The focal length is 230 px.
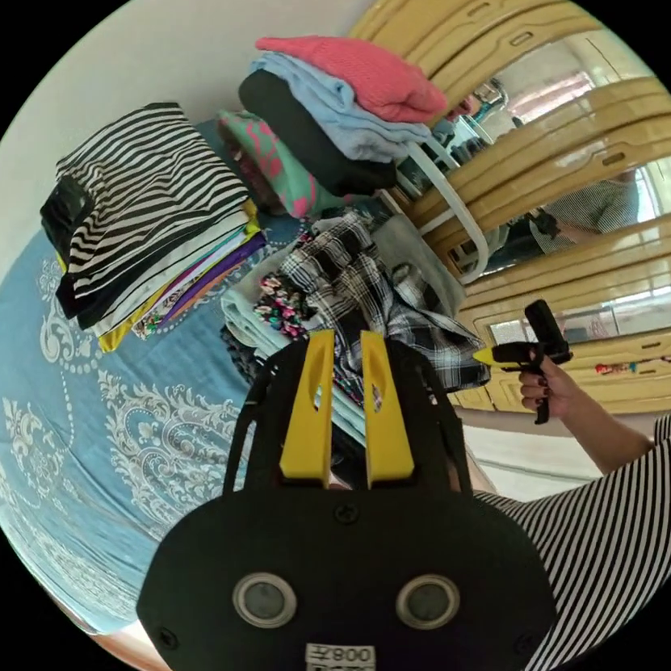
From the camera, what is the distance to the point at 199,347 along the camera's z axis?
1.824 ft

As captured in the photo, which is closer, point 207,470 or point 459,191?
point 207,470

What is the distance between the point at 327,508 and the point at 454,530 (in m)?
0.033

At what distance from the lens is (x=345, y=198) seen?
2.069ft

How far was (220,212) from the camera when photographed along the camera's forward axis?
13.82 inches

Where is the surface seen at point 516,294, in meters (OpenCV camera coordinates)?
(0.823, -0.197, 0.822)

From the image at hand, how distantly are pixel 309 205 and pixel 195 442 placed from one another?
71.2 cm

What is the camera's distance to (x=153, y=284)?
34.5 centimetres

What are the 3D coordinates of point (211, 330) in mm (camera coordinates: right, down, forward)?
(-343, -15, 573)

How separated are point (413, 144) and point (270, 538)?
0.920 metres

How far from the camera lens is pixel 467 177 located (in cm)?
64.5

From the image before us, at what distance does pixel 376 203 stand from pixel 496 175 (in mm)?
488

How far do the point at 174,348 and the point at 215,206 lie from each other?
39.3 centimetres

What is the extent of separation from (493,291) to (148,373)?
4.465ft

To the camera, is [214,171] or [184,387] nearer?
[214,171]

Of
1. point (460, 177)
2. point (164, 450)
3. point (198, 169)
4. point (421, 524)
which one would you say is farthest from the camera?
point (460, 177)

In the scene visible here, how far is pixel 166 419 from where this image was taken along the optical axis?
1.627 ft

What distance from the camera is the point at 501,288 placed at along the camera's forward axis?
869 millimetres

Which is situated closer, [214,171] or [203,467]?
[214,171]

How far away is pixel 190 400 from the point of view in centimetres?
53.1

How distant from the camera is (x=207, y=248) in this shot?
1.273 ft

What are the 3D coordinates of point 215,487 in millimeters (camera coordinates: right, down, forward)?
(-354, 433, 515)

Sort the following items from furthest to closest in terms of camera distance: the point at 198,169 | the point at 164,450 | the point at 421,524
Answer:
the point at 164,450 → the point at 198,169 → the point at 421,524
